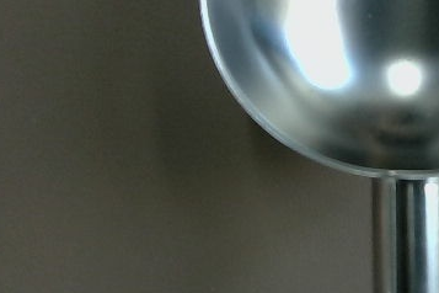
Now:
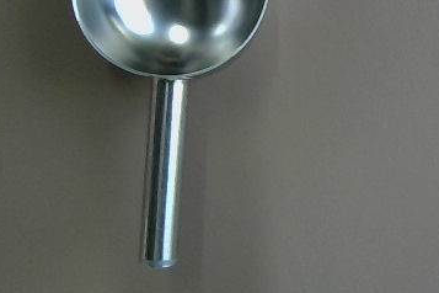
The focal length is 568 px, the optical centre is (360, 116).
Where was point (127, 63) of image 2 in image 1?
[319, 149]
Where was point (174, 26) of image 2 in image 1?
[393, 64]
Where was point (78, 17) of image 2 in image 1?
[221, 68]
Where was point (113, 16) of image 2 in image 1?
[282, 58]
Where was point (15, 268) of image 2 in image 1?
out of view
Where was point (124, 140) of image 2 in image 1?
[291, 269]
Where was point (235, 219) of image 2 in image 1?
out of view
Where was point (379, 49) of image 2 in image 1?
out of view
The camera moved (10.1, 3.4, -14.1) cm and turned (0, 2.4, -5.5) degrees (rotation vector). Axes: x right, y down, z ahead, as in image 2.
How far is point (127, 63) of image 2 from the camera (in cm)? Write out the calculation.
Match in image 1: (319, 149)
Lens distortion: small
With the camera's turn undone = (319, 149) rotated by (0, -2.4, 5.5) degrees = (292, 144)
Shift in x = 292 - 127 = 165 px
Pixels from centre = 292 - 360 = -68 px
Depth = (focal length * move right - pixels from centre * move ahead) / shift = (568 * 10.1 - (-68) * (-14.1)) / 165 = (5736.8 - 958.8) / 165 = 4778 / 165 = 29.0 cm
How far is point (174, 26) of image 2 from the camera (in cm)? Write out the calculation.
Match in image 1: (393, 64)
Lens distortion: small
With the camera's turn undone = (393, 64) rotated by (0, -2.4, 5.5) degrees = (374, 66)
Shift in x = 374 - 174 = 200 px
Pixels from centre = 374 - 360 = 14 px
Depth = (focal length * move right - pixels from centre * move ahead) / shift = (568 * 10.1 - 14 * (-14.1)) / 200 = (5736.8 - (-197.4)) / 200 = 5934.2 / 200 = 29.7 cm
